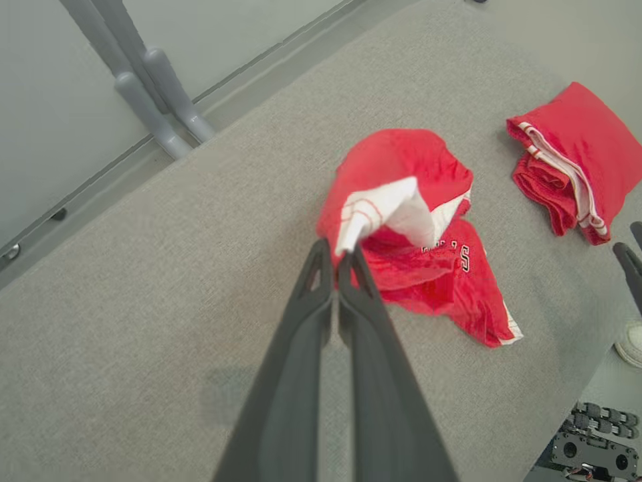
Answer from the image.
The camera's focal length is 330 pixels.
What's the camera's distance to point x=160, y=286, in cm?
30.4 centimeters
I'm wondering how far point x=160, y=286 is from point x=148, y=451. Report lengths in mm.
139 millimeters
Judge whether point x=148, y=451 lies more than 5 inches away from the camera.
Yep
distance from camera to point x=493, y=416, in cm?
31.2 centimeters
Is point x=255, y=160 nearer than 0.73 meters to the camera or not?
Yep
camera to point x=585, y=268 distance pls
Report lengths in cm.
36.2 centimeters
